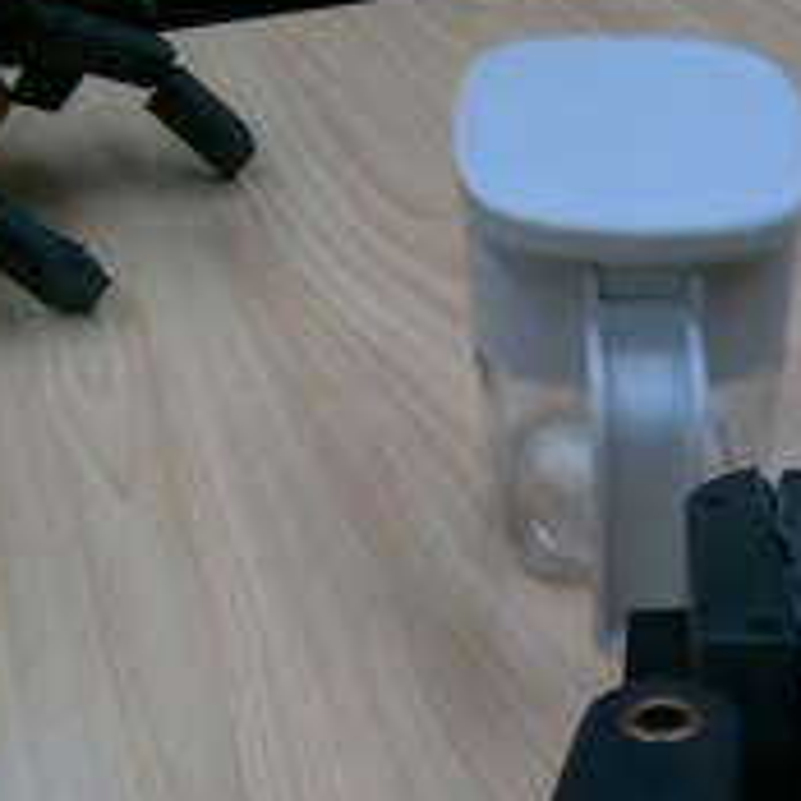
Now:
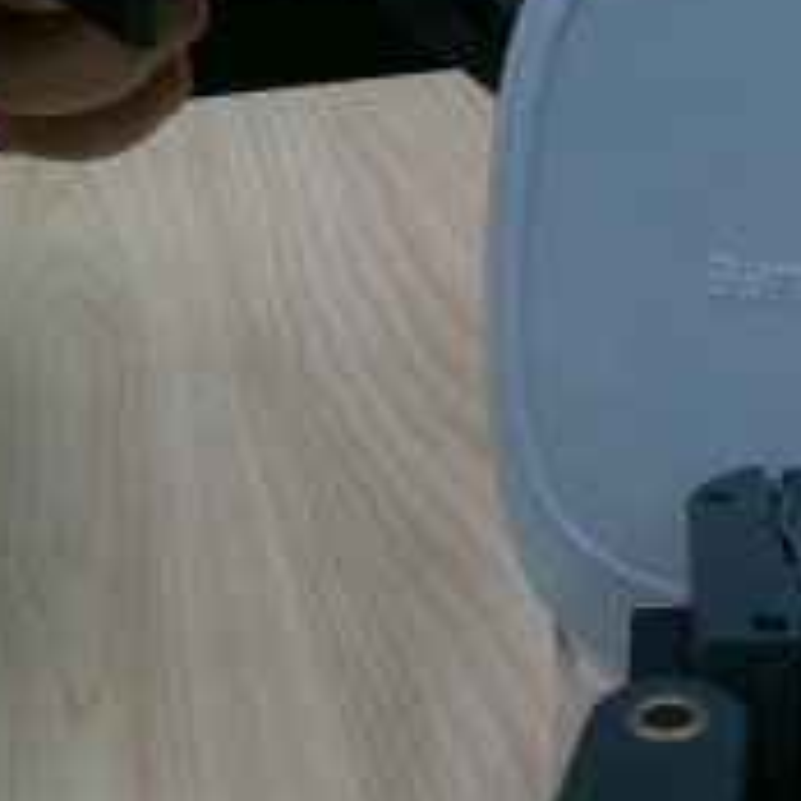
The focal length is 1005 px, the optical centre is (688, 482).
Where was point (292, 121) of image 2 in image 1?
[229, 51]
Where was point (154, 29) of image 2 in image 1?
out of view
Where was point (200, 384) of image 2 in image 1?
[182, 261]
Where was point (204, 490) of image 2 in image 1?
[199, 336]
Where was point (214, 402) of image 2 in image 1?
[196, 273]
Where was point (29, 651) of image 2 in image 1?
[77, 453]
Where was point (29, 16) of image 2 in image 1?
out of view
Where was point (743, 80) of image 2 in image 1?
out of view
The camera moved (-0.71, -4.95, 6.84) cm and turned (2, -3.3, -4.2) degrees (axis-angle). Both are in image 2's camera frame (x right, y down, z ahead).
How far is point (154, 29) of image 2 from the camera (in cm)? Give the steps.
In image 1: out of view, so can't triangulate
Estimated depth ≈ 12.9 cm
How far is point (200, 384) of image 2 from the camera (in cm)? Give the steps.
In image 1: (182, 261)
Lens distortion: small
Corrected for the turn = (182, 261) rotated by (-2, 3.3, 4.2) degrees = (271, 270)
Disparity in y = 270 - 384 = -114 px
Pixels from centre = 270 - 482 = -212 px
Depth = (focal length · move down - pixels from centre · move ahead) / disparity = (1005 · (-4.95) - (-212) · 6.84) / (-114) = (-4974.75 - (-1450.08)) / (-114) = -3524.67 / (-114) = 30.9 cm
